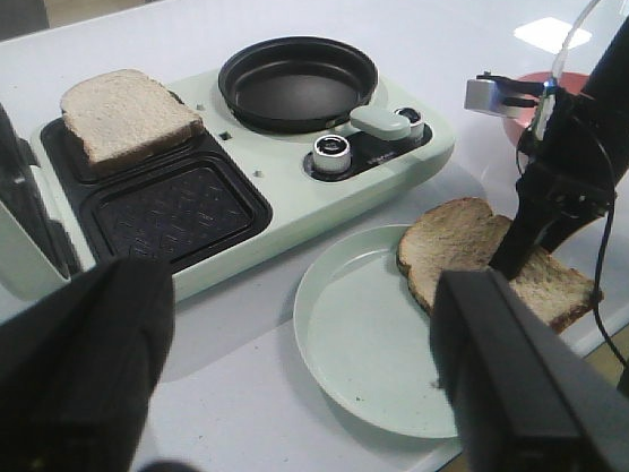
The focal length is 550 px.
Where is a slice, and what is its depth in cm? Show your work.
Location: (125, 118)
Endpoints: (77, 137), (171, 94)
Apparent span = √((171 − 77)² + (137 − 94)²) = 103 px
Real span ≈ 9.9 cm
Distance from the camera = focal length × real span / apparent span = 550 × 9.9 / 103 = 52.9 cm
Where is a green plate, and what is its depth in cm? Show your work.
Location: (361, 327)
Endpoints: (341, 241), (387, 429)
Apparent span = √((387 − 341)² + (429 − 241)²) = 194 px
Real span ≈ 15.4 cm
Distance from the camera = focal length × real span / apparent span = 550 × 15.4 / 194 = 43.7 cm
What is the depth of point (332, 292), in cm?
45.4
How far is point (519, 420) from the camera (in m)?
0.073
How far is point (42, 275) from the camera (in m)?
0.337
